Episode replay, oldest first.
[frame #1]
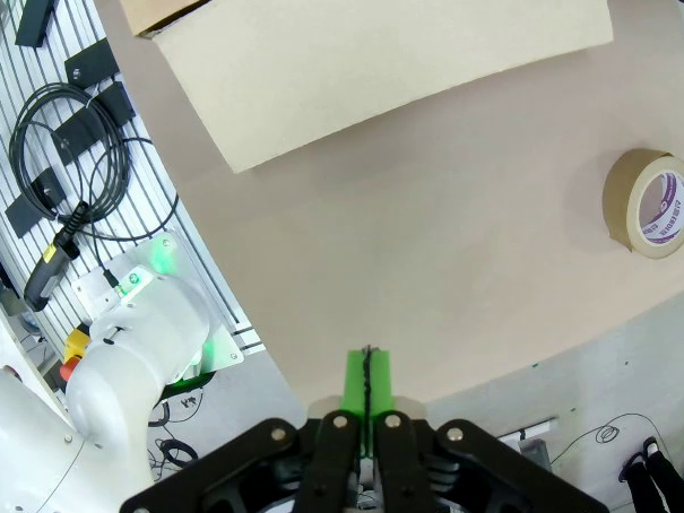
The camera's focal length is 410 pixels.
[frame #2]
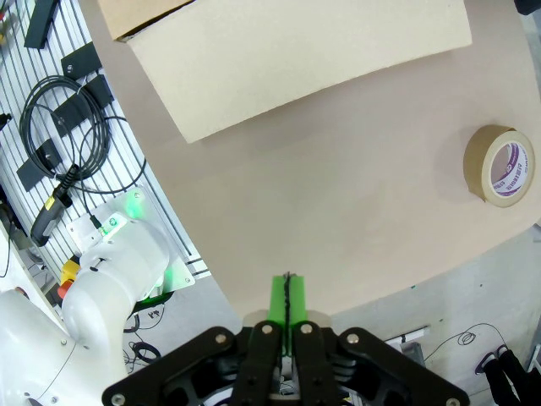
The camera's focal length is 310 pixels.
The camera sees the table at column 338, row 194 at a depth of 15.5 inches.
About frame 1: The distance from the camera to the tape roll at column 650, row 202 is 14.2 inches.
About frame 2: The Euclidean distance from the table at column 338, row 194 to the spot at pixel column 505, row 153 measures 10.9 inches.
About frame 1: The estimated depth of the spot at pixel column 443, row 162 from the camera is 14.3 inches.
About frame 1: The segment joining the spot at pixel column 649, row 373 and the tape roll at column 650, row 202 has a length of 69.9 inches.
